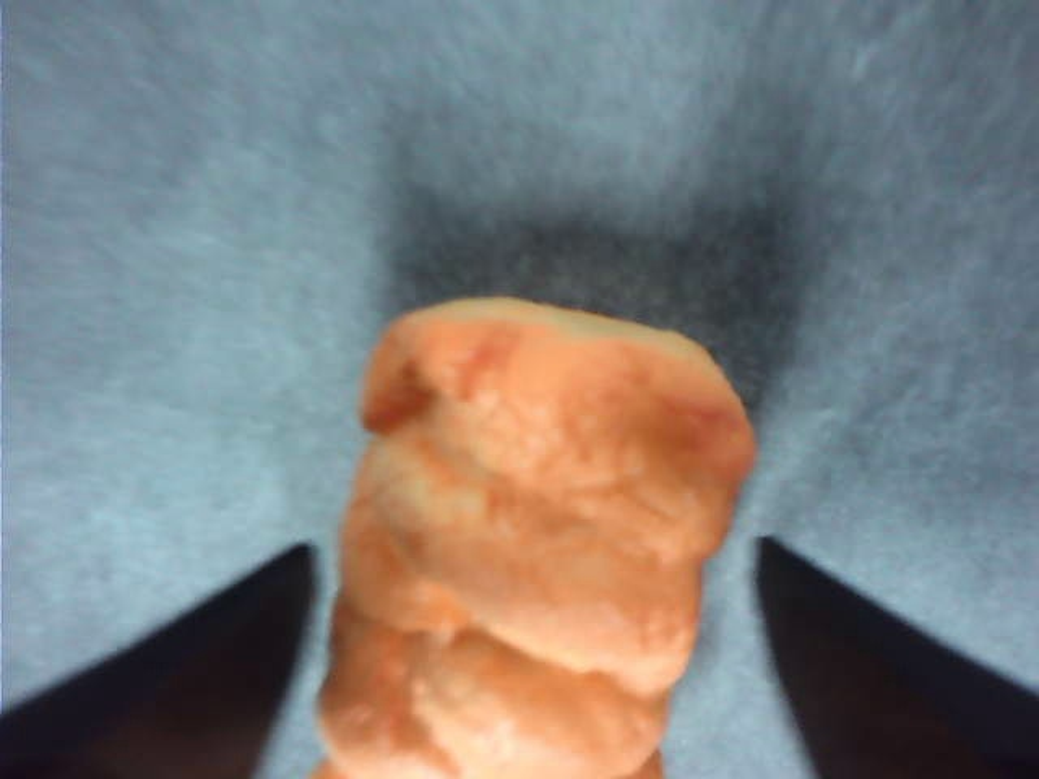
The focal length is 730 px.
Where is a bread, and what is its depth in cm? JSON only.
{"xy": [536, 554], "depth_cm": 8.5}
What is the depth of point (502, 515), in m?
0.087
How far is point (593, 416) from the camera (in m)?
0.085
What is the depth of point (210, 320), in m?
0.140
